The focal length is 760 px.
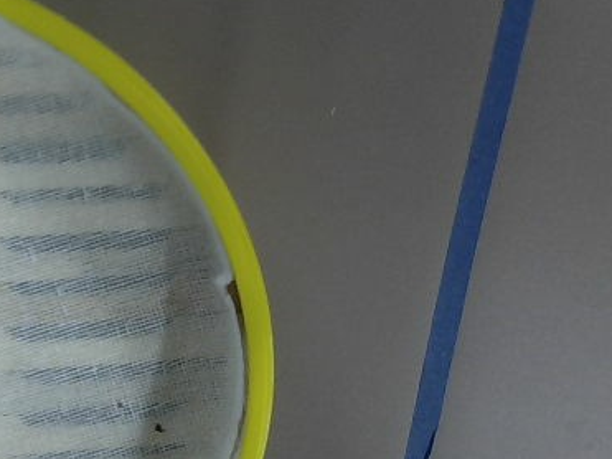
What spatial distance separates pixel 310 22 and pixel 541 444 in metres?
0.173

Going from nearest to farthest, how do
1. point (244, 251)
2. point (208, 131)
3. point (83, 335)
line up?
point (244, 251) → point (83, 335) → point (208, 131)

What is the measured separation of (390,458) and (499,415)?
4.3 centimetres

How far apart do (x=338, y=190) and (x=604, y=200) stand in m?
0.094

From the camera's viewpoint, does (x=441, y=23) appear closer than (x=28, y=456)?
No

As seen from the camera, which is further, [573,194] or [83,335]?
[573,194]

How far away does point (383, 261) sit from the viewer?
10.62 inches

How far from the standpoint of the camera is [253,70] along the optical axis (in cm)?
25.7

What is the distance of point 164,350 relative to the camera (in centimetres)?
23.6

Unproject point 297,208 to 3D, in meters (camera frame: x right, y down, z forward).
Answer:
(-0.003, -0.007, 0.264)

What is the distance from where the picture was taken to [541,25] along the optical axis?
0.884 feet

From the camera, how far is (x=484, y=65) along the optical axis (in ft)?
0.880

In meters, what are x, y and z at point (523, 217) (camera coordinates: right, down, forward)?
(0.076, -0.004, 0.275)

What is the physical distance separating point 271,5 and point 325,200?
2.63 inches

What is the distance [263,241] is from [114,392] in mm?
71

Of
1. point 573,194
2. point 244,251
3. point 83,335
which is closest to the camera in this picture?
point 244,251

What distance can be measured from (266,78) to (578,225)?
121 millimetres

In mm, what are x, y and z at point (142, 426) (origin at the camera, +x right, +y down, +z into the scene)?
(-52, 63, 237)

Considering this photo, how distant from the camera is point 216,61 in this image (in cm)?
25.5

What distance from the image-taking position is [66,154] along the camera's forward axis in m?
0.227

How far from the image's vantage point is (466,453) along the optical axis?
0.922ft

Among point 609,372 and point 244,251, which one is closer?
point 244,251

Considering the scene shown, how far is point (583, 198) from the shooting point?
278 mm
